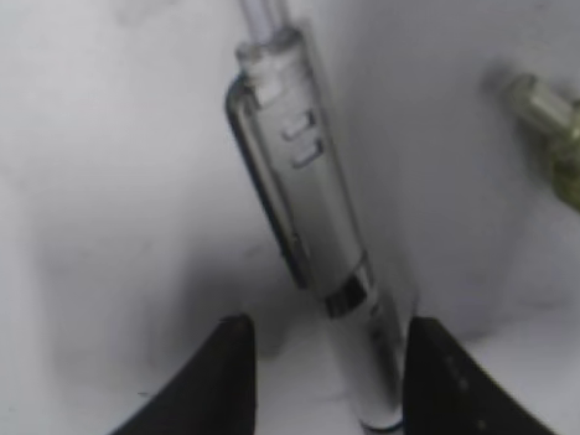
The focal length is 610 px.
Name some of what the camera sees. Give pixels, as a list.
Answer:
- clear click pen (317,246)

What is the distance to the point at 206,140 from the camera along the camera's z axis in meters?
0.108

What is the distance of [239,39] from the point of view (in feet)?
0.319

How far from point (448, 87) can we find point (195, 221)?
0.174ft

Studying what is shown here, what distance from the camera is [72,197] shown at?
0.116 meters

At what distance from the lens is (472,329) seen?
0.426 feet

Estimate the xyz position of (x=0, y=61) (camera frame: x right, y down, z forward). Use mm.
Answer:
(-47, -26, 102)

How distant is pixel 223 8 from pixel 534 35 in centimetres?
5.0

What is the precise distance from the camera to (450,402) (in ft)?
0.285

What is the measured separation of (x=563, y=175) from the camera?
10.4 centimetres

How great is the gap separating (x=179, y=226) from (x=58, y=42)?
0.127ft

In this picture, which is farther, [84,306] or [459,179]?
[84,306]

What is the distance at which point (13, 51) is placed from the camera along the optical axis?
10.1 cm

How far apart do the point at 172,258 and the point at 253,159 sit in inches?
1.24

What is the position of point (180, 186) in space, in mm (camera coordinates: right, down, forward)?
(-20, -6, 114)

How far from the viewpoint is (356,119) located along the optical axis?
0.105 metres

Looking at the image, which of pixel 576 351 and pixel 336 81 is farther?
pixel 576 351

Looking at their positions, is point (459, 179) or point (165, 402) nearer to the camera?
point (165, 402)
